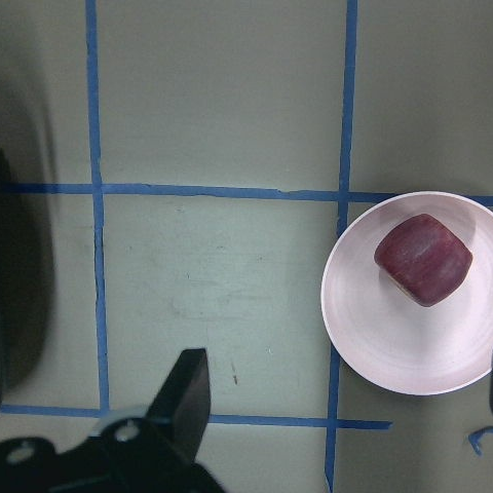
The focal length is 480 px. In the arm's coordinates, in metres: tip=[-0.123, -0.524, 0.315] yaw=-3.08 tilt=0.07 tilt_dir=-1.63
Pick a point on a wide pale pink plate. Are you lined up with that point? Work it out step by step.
Wide pale pink plate: at (410, 348)
Going straight down, the gripper lands at: (331, 239)
Gap right in the image: about 0.079 m
Gap up in the image: about -0.112 m
Image right, in the arm's axes = (cos(yaw), sin(yaw)) = (cos(-3.08), sin(-3.08)) = (-0.998, -0.062)
Image up, in the arm's axes = (-sin(yaw), cos(yaw)) = (0.062, -0.998)
Move = gap right * image right + gap up * image up = 0.079 * (-0.998, -0.062) + (-0.112) * (0.062, -0.998) = (-0.086, 0.107) m
New position = tip + move = (-0.123, -0.524) + (-0.086, 0.107) = (-0.209, -0.417) m
Length of the move = sqrt((-0.086)^2 + 0.107^2) = 0.137 m
Lined up (within 0.02 m)? 0.137 >= 0.02, so no
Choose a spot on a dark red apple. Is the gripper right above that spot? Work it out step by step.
Dark red apple: at (421, 254)
Going straight down, the gripper lands at: (331, 239)
Gap right in the image: about 0.074 m
Gap up in the image: about -0.004 m
Image right, in the arm's axes = (cos(yaw), sin(yaw)) = (cos(-3.08), sin(-3.08)) = (-0.998, -0.062)
Image up, in the arm's axes = (-sin(yaw), cos(yaw)) = (0.062, -0.998)
Move = gap right * image right + gap up * image up = 0.074 * (-0.998, -0.062) + (-0.004) * (0.062, -0.998) = (-0.074, -0.001) m
New position = tip + move = (-0.123, -0.524) + (-0.074, -0.001) = (-0.197, -0.525) m
Length of the move = sqrt((-0.074)^2 + (-0.001)^2) = 0.074 m
Lined up (within 0.02 m)? 0.074 >= 0.02, so no
